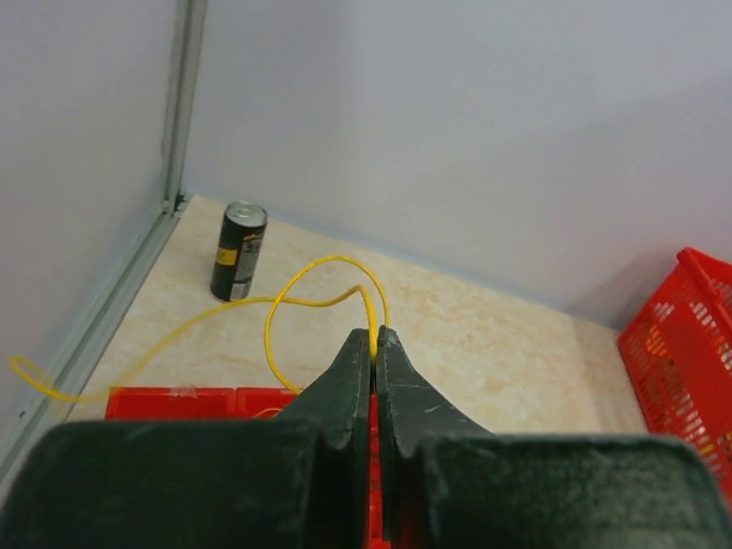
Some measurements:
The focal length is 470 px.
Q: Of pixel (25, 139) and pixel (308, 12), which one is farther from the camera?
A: pixel (308, 12)
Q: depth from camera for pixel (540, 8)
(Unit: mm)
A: 646
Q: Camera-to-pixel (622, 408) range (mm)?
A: 843
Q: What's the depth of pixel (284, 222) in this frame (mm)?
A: 873
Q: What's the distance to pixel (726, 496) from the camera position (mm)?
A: 641
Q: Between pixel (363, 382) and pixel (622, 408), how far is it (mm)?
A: 908
